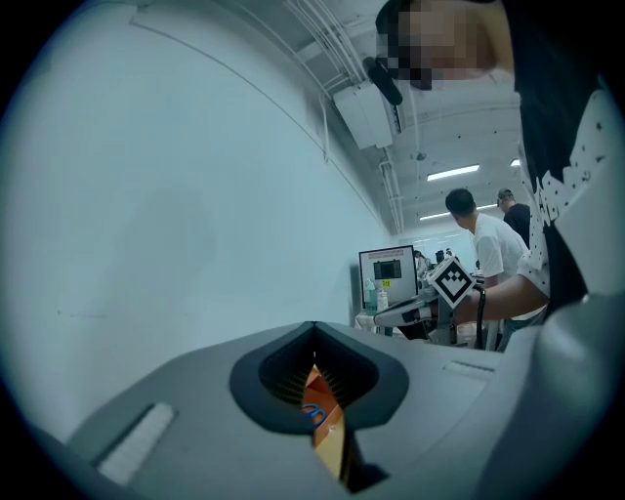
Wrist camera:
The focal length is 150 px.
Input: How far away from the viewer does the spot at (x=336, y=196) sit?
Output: ~1.245 meters
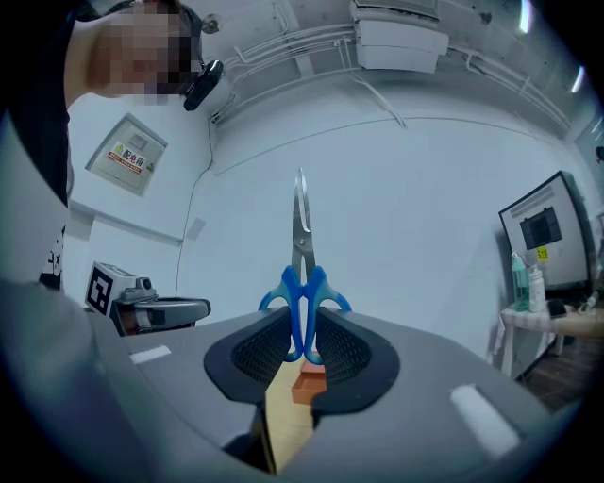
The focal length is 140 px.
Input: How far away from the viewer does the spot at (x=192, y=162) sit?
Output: ~1.044 meters
